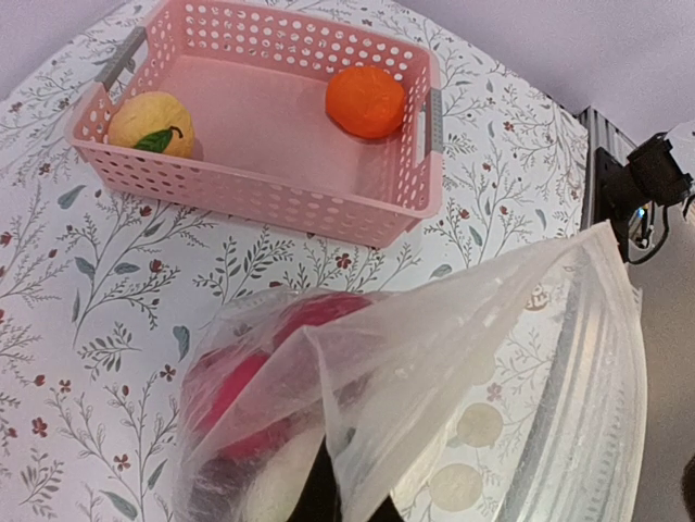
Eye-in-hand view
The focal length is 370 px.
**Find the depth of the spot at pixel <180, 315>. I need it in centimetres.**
roughly 27.1 cm

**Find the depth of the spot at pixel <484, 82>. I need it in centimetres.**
roughly 47.2 cm

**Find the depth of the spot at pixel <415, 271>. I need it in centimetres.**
roughly 33.2 cm

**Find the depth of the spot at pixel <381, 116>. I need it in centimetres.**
roughly 33.7 cm

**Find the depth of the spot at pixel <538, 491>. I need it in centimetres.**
roughly 27.8 cm

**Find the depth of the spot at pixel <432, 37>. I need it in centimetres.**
roughly 48.6 cm

